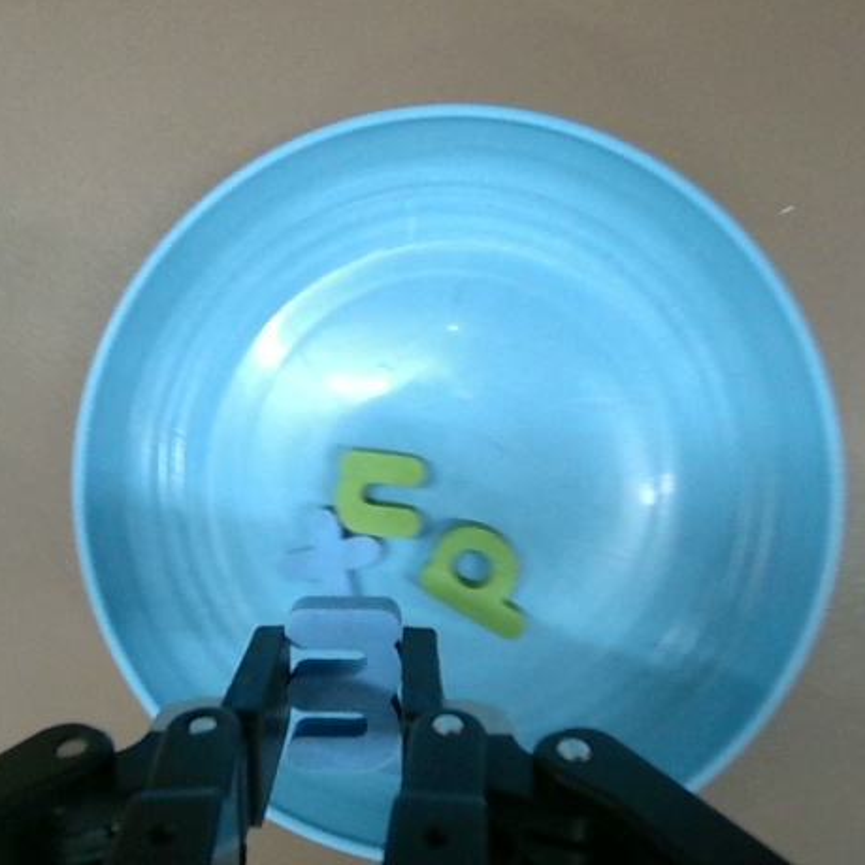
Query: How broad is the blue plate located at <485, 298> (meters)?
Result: roughly 0.195 m
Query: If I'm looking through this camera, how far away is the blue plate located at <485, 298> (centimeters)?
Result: roughly 20.6 cm
